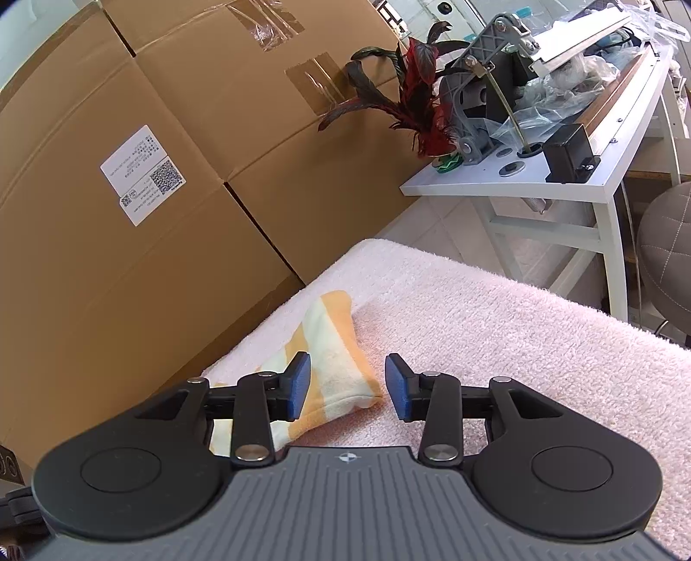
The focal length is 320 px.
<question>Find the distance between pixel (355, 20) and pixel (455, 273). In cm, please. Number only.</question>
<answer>38.9</answer>
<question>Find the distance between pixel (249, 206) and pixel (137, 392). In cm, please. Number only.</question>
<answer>29.1</answer>
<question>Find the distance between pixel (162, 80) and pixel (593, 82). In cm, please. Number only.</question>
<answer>46.7</answer>
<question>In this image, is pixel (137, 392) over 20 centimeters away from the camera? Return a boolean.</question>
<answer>True</answer>
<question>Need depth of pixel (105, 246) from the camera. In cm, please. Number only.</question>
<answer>28.8</answer>
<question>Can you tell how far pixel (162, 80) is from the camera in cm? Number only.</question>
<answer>26.6</answer>
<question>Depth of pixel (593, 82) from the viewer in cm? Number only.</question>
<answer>21.2</answer>
